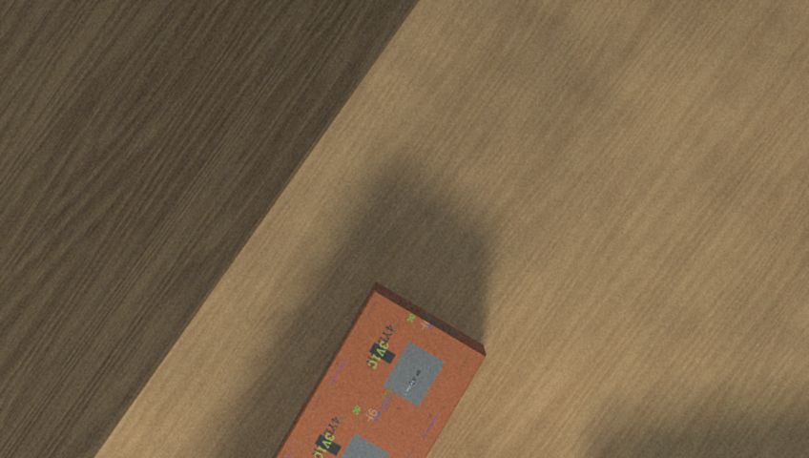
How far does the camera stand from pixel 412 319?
1.671 m

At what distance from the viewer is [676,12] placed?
173.0 cm

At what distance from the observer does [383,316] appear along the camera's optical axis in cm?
167.1

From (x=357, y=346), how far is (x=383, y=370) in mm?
19

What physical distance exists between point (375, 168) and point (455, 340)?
11.8 centimetres

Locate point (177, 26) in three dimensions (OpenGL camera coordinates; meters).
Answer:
(-0.184, 0.164, -2.589)

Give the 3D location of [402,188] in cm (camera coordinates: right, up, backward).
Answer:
(-0.1, 2.2, -173.5)

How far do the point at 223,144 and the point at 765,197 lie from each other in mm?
927

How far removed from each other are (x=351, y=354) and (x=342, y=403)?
26 mm

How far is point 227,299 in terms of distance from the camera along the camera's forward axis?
1.737 m

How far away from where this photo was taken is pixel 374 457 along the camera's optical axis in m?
1.674

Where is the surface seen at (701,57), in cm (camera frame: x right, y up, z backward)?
(16.1, 9.3, -173.1)

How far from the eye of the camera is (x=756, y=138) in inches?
68.24

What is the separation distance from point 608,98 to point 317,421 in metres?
0.239

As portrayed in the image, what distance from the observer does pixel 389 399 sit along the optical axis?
1673 millimetres

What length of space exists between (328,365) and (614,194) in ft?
0.610

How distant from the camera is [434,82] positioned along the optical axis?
5.682ft

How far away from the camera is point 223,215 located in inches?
102.23
